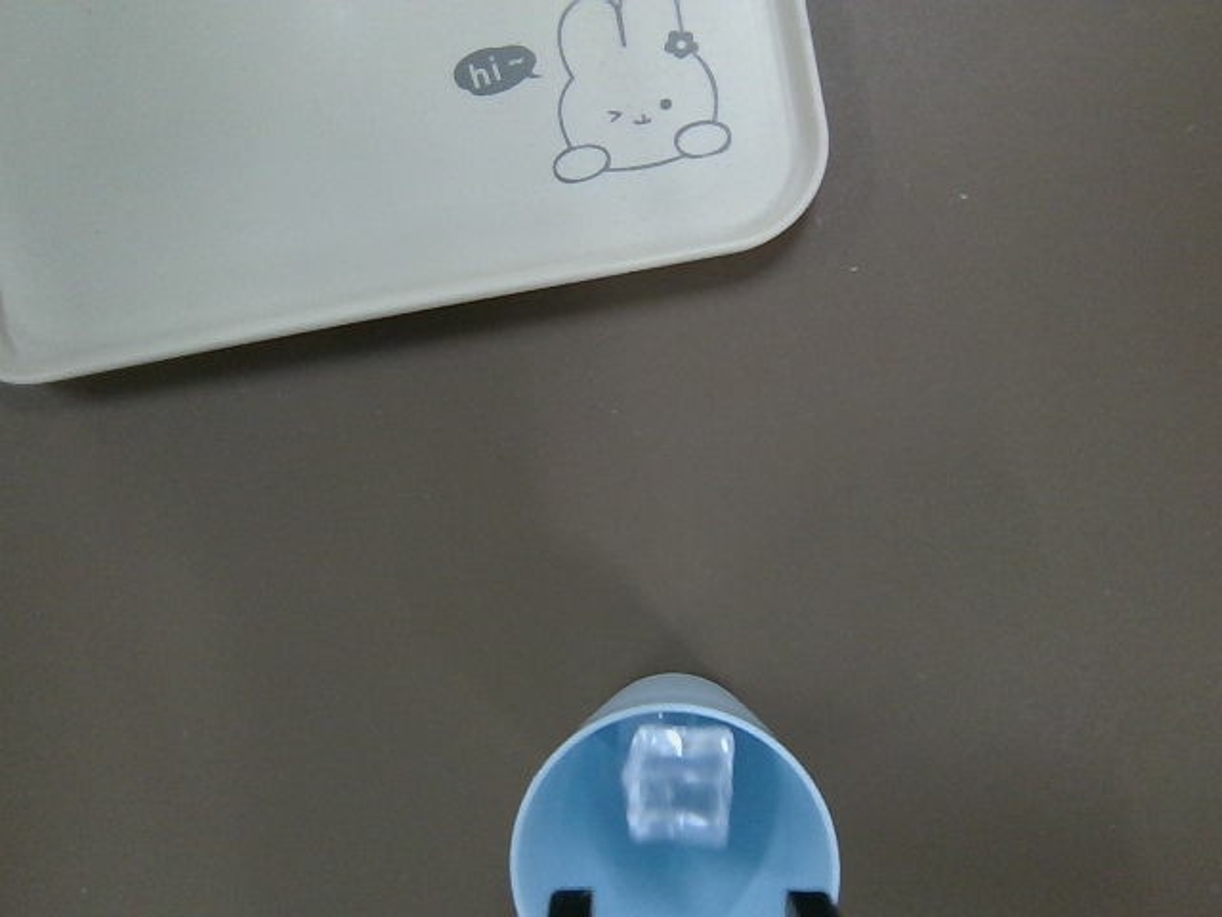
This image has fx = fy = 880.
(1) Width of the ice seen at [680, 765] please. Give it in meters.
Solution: Approximately 0.033 meters.
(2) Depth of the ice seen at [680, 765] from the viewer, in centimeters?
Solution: Depth: 27.1 centimeters.
